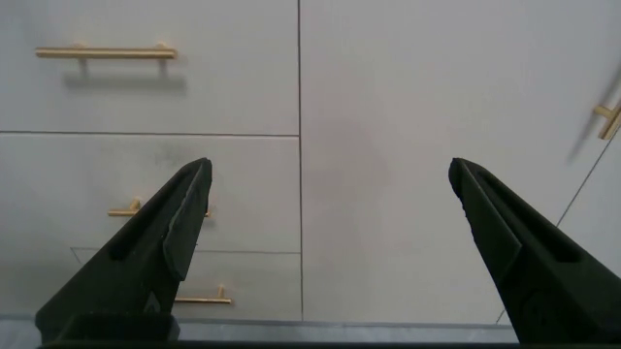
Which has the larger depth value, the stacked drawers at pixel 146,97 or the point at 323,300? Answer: The point at 323,300.
